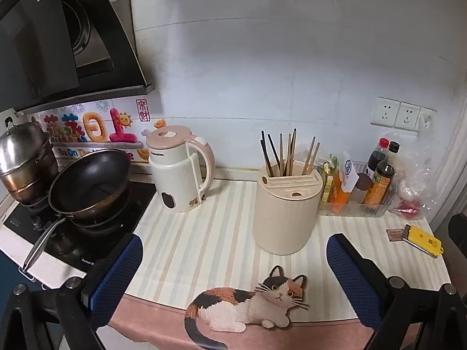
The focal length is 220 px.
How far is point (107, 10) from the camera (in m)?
0.33
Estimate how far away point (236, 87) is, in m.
0.59
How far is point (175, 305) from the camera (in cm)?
42.9
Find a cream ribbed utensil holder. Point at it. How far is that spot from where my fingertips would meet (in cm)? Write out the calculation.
Where the fingertips would meet: pixel (230, 227), depth ≈ 13.1 cm
Cream ribbed utensil holder: pixel (287, 202), depth ≈ 41.9 cm
Ahead = object depth - fingertip depth = 41.9 - 13.1 = 28.8 cm
Right of the fingertips ≈ 11.0 cm
Down from the fingertips ≈ 2.8 cm
Straight-line distance = √(ahead² + right² + down²) = √(28.8² + 11.0² + 2.8²) = 31.0 cm
